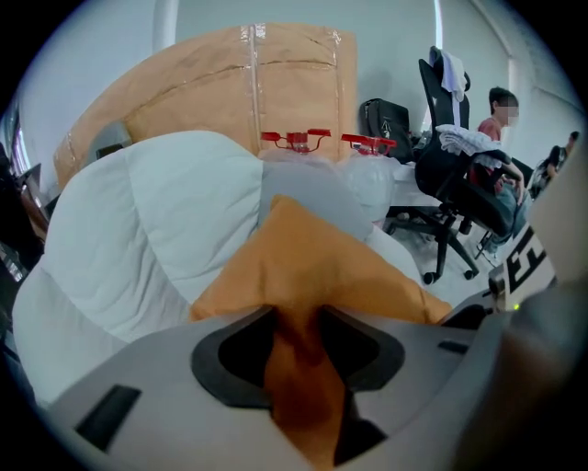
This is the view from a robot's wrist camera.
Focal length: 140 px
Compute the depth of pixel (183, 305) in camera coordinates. That's 19.3 cm.
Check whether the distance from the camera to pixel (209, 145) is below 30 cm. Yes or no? yes
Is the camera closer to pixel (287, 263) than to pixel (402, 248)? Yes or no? yes
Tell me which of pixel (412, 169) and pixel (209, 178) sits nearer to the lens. pixel (209, 178)
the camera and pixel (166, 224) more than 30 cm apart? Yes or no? no
